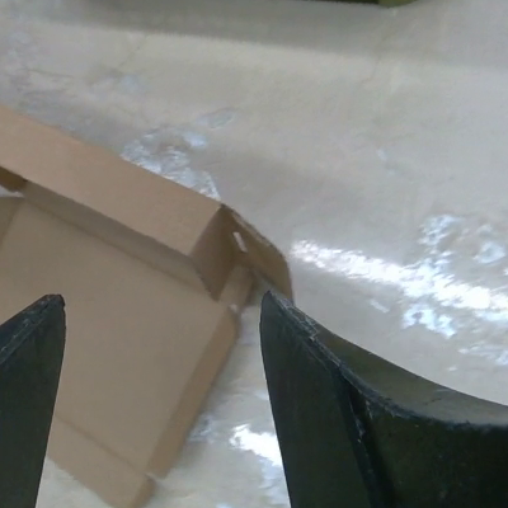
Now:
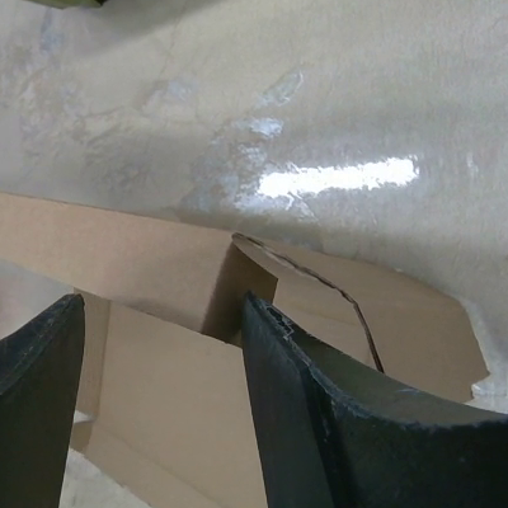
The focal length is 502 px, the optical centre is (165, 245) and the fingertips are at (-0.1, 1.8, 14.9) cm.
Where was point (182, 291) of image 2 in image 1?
[177, 227]
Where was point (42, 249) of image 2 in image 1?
[46, 167]
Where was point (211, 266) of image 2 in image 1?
[202, 217]
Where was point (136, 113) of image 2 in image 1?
[85, 87]
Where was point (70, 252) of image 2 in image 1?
[79, 178]
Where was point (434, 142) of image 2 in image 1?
[305, 191]
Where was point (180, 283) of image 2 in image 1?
[177, 223]
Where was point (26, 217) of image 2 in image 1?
[32, 137]
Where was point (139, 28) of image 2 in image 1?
[111, 22]
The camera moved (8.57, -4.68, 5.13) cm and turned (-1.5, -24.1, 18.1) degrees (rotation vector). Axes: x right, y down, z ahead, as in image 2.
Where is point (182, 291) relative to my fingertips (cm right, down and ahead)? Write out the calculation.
Match in image 1: (177, 227)
Lens distortion: small
Corrected for the turn = (177, 227) rotated by (1.5, 24.1, -18.1) degrees = (391, 172)
Disparity in x = 391 − 182 = 209 px
Pixels from centre = 391 − 165 = 226 px
Depth = (focal length × move right − pixels from centre × move ahead) ÷ disparity = (502 × 8.57 − 226 × 5.13) ÷ 209 = (4302.14 − 1159.38) ÷ 209 = 3142.76 ÷ 209 = 15.0 cm
Right of the camera = (x − centre x) × depth ÷ focal length = (182 − 165) × 15.0 ÷ 502 = 0.5 cm
Down from the camera = (y − centre y) × depth ÷ focal length = (291 − 245) × 15.0 ÷ 502 = 1.4 cm
From the fingertips = (right, down, depth) − fingertips = (0.5, 1.4, 15.0) − (-0.1, 1.8, 14.9) = (0.6, -0.4, 0.1) cm
Between the fingers? yes
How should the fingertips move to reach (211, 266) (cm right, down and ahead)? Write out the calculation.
Match in image 1: (202, 217)
Lens distortion: small
Corrected for the turn = (202, 217) rotated by (1.5, 24.1, -18.1) degrees = (417, 152)
Disparity in x = 417 − 211 = 206 px
Pixels from centre = 417 − 165 = 252 px
Depth = (focal length × move right − pixels from centre × move ahead) ÷ disparity = (502 × 8.57 − 252 × 5.13) ÷ 206 = (4302.14 − 1292.76) ÷ 206 = 3009.38 ÷ 206 = 14.6 cm
Right of the camera = (x − centre x) × depth ÷ focal length = (211 − 165) × 14.6 ÷ 502 = 1.3 cm
Down from the camera = (y − centre y) × depth ÷ focal length = (266 − 245) × 14.6 ÷ 502 = 0.6 cm
From the fingertips = (right, down, depth) − fingertips = (1.3, 0.6, 14.6) − (-0.1, 1.8, 14.9) = (1.4, -1.2, -0.3) cm
Between the fingers? maybe
